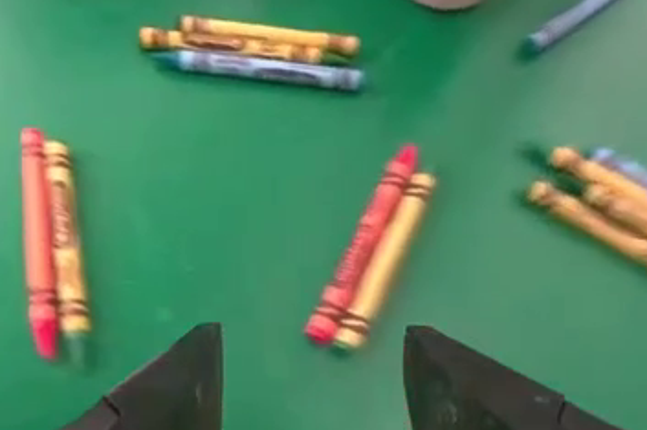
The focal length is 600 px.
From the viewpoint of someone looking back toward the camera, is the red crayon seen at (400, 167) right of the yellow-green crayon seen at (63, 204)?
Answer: no
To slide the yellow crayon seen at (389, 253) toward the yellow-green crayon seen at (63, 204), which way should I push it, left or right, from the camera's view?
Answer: left
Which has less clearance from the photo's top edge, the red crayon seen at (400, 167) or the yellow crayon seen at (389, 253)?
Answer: the red crayon
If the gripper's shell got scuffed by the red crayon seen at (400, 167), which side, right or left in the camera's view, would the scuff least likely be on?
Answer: left
